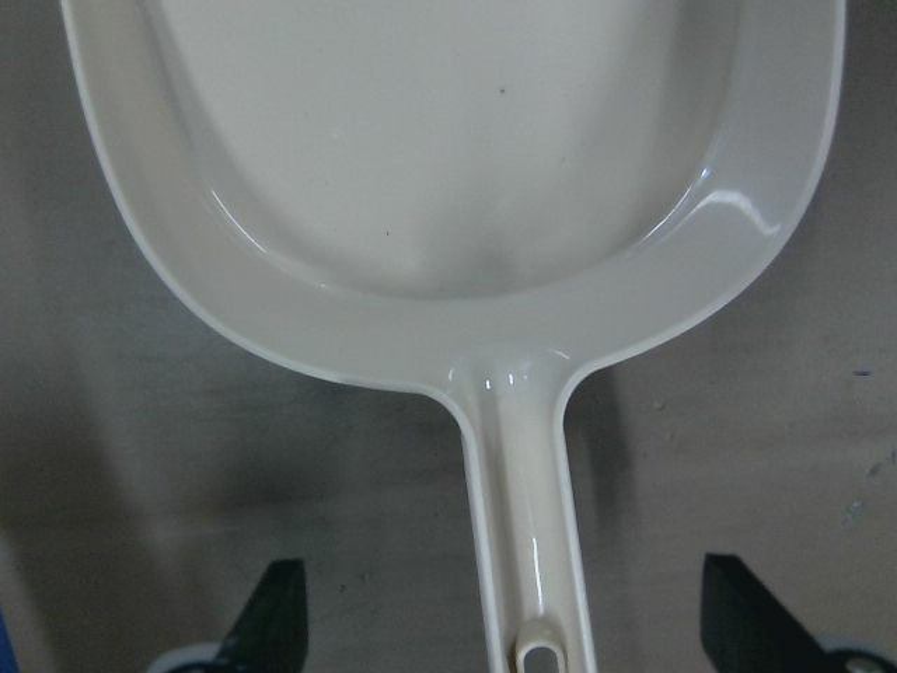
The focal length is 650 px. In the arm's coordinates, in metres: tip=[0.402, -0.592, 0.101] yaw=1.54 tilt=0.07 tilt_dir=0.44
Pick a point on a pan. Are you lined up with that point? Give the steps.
Pan: at (466, 204)
Where the gripper would land: (488, 514)
Error right in the image ≈ -0.002 m
Error up in the image ≈ 0.091 m
Image right, in the arm's axes = (cos(yaw), sin(yaw)) = (cos(1.54), sin(1.54)) = (0.031, 1.000)
Image up, in the arm's axes = (-sin(yaw), cos(yaw)) = (-1.000, 0.031)
Move = error right × image right + error up × image up = -0.002 × (0.031, 1.000) + 0.091 × (-1.000, 0.031) = (-0.091, 0.001) m
New position = tip + move = (0.402, -0.592) + (-0.091, 0.001) = (0.311, -0.591) m
Distance to move = √((-0.091)² + 0.001²) = 0.091 m
Lined up (within 0.02 m)? 0.091 ≥ 0.02, so no
